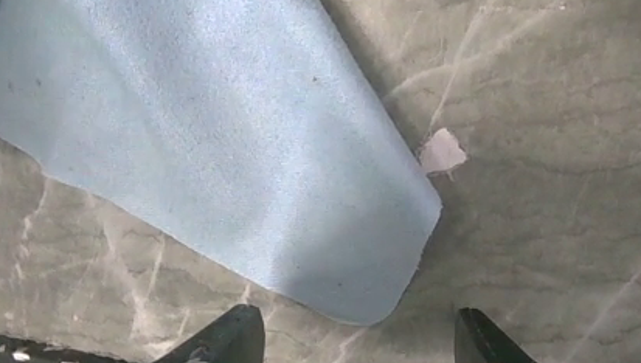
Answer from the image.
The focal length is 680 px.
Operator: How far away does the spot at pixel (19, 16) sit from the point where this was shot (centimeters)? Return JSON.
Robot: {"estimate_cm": 14.6}
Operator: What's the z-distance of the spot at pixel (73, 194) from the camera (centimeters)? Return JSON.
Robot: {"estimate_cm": 16.8}
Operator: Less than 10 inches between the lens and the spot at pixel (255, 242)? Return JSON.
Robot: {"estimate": true}
